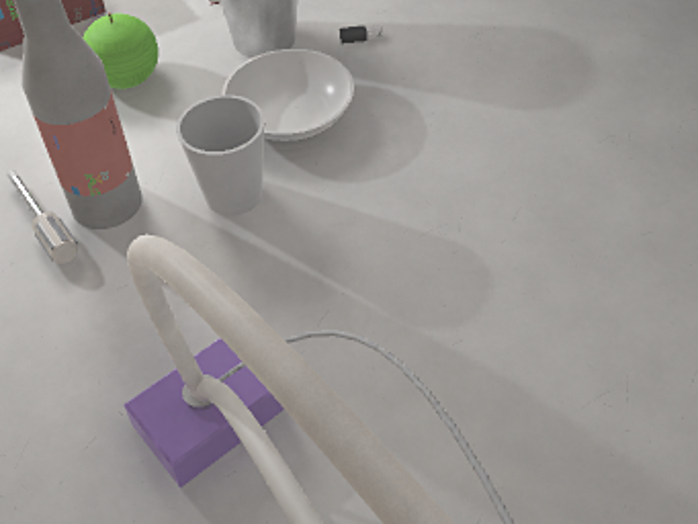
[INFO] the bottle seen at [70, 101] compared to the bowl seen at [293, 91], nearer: the bottle
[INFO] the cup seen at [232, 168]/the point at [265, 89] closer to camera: the cup seen at [232, 168]
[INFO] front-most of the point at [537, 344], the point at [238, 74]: the point at [537, 344]
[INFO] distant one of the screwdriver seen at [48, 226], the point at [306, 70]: the point at [306, 70]
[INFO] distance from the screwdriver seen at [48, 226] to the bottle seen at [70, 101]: 12 cm
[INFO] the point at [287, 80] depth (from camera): 81 cm
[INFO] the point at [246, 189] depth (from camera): 70 cm
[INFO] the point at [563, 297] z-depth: 66 cm
